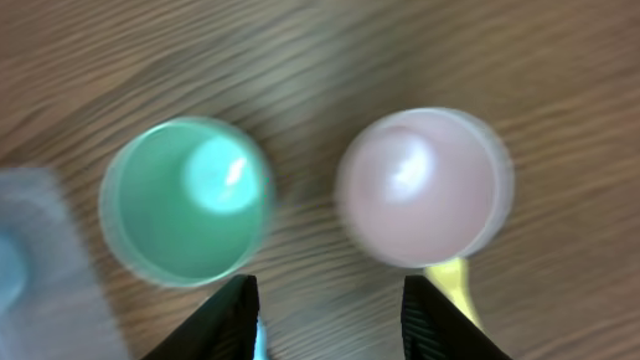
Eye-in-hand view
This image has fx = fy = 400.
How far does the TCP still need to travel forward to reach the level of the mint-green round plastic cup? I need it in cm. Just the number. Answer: 15.5
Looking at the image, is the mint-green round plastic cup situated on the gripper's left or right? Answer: left
